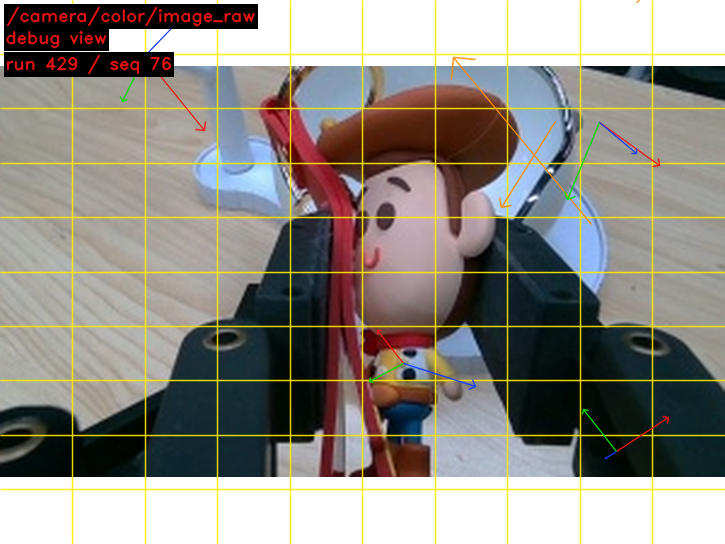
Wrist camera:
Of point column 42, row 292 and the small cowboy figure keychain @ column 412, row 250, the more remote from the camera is point column 42, row 292.
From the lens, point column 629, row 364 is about 66 mm away.
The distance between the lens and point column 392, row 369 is 90 mm.
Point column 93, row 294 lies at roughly 294 mm from the camera.
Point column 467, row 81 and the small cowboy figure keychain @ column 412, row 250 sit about 191 mm from each other.
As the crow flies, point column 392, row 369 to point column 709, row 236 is 283 mm.
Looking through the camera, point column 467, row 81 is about 254 mm away.
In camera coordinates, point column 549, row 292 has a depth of 75 mm.
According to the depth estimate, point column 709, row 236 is 296 mm from the camera.
